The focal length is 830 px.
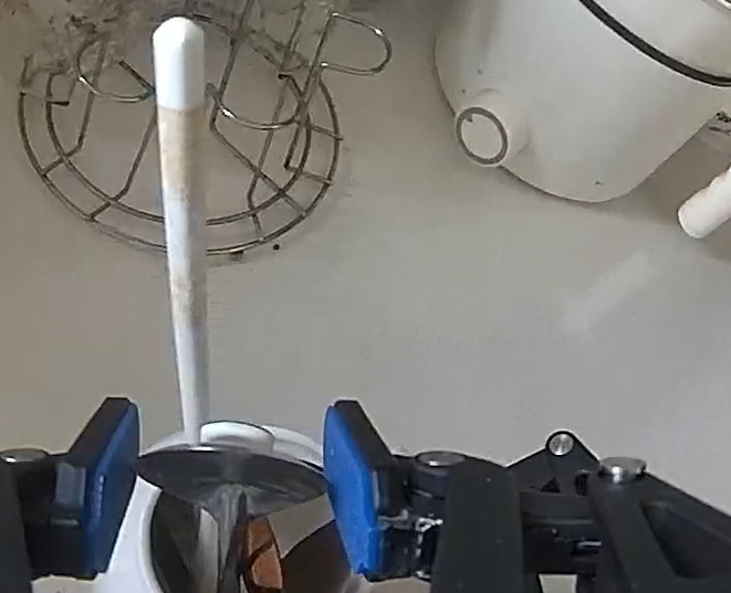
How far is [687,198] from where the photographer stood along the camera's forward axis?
1.781 feet

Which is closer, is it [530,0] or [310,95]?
[530,0]

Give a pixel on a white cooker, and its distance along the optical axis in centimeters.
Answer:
(620, 31), 37.5 centimeters

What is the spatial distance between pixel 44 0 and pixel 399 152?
219mm

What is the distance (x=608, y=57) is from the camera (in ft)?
1.28

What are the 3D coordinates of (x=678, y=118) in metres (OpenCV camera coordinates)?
(0.174, -0.093, 0.423)

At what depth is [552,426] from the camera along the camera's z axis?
42.5cm

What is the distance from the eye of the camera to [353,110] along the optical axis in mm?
468

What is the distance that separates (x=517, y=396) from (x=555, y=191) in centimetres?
13.4

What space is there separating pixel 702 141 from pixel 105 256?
16.72 inches

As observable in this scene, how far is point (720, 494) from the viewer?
0.45m

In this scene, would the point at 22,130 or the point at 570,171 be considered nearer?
the point at 22,130

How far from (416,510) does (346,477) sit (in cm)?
1.5

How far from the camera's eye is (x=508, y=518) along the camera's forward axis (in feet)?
0.30

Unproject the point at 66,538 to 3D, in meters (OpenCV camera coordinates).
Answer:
(-0.037, 0.032, 0.098)

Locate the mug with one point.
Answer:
[147,582]

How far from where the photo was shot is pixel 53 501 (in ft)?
0.33

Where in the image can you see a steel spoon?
(222,486)

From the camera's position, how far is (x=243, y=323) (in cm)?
38.7
